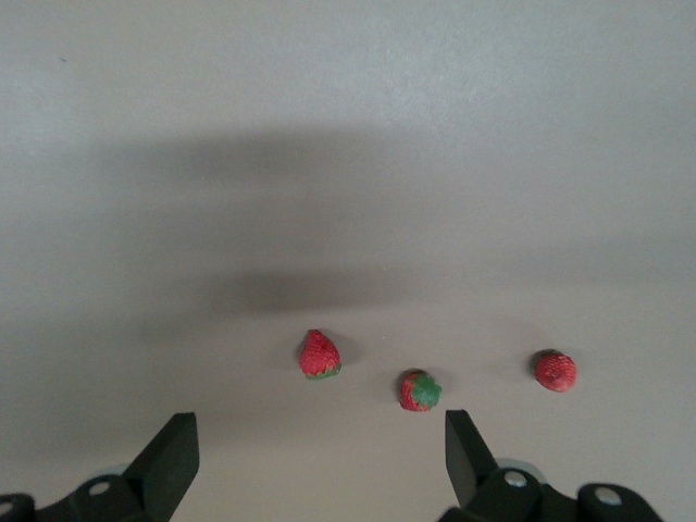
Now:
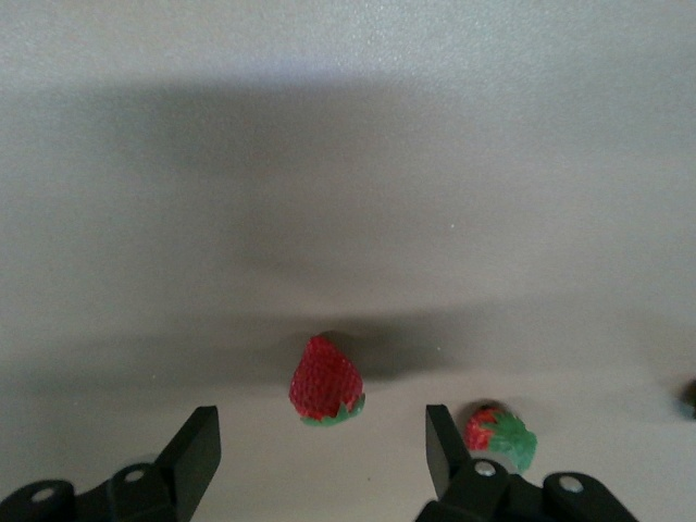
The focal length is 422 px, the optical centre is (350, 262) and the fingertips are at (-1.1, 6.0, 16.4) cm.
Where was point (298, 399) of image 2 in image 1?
[303, 365]
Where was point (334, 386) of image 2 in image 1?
[323, 359]
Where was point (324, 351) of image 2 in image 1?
[318, 338]
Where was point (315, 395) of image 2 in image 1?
[313, 363]
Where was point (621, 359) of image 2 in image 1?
[490, 342]
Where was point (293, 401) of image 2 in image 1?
[300, 367]
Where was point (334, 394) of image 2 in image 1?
[323, 363]
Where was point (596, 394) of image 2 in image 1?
[479, 363]
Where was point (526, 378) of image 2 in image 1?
[437, 355]
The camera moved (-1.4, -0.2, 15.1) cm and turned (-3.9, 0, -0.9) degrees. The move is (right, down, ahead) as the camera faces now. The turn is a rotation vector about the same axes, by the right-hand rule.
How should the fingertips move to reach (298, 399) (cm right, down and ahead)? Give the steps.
Match in image 1: (303, 365)
Lens distortion: small
Corrected for the turn = (303, 365) rotated by (3.9, 0, 0.9) degrees = (302, 334)
Shift in y = 334 - 399 = -65 px
Pixels from centre = 334 - 262 = 72 px
Depth = (focal length · move down - pixels from centre · move ahead) / shift = (422 · (-0.2) - 72 · 15.1) / (-65) = (-84.4 - 1087.2) / (-65) = -1171.6 / (-65) = 18.0 cm
Right of the camera = (x - centre x) · depth / focal length = (298 - 350) · 18.0 / 422 = -2.2 cm
Down from the camera = (y - centre y) · depth / focal length = (399 - 262) · 18.0 / 422 = 5.8 cm
Offset = (right, down, depth) - fingertips = (-2.2, 5.8, 18.0) - (-1.1, 6.0, 16.4) = (-1.1, -0.2, 1.6) cm
Between the fingers? no
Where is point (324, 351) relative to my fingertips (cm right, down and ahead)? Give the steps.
Match in image 1: (318, 338)
Lens distortion: small
Corrected for the turn = (318, 338) rotated by (3.9, 0, 0.9) degrees = (317, 308)
Shift in y = 308 - 351 = -43 px
Pixels from centre = 308 - 262 = 46 px
Depth = (focal length · move down - pixels from centre · move ahead) / shift = (422 · (-0.2) - 46 · 15.1) / (-43) = (-84.4 - 694.6) / (-43) = -779 / (-43) = 18.1 cm
Right of the camera = (x - centre x) · depth / focal length = (324 - 350) · 18.1 / 422 = -1.1 cm
Down from the camera = (y - centre y) · depth / focal length = (351 - 262) · 18.1 / 422 = 3.8 cm
Offset = (right, down, depth) - fingertips = (-1.1, 3.8, 18.1) - (-1.1, 6.0, 16.4) = (0.0, -2.2, 1.7) cm
Between the fingers? no
